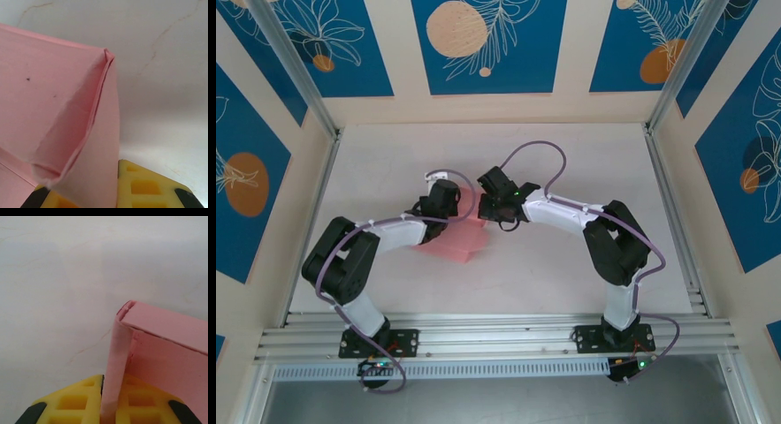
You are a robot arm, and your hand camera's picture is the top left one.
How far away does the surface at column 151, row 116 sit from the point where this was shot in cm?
15.0
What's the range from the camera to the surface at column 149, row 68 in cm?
14.9
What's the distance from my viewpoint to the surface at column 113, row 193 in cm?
6.5
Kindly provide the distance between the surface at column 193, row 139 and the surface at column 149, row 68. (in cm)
6.7
